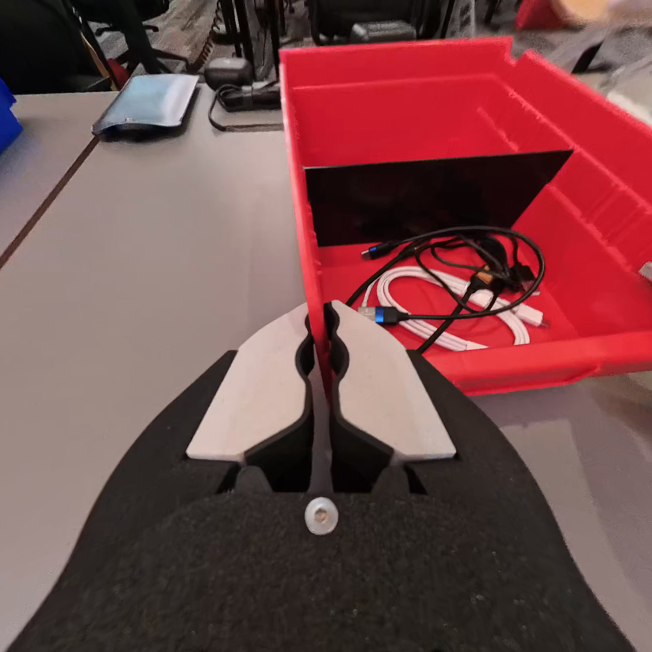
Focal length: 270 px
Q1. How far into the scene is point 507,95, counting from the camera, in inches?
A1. It's roughly 9.6 in from the lens.

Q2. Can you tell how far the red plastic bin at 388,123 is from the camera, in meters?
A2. The camera is 0.283 m from the red plastic bin at 388,123.

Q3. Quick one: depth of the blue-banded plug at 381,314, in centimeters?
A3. It's 19.3 cm away.

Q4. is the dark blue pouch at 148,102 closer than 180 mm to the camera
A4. No

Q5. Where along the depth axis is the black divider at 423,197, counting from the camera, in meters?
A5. I'd estimate 0.214 m.

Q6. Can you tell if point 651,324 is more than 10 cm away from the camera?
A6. Yes

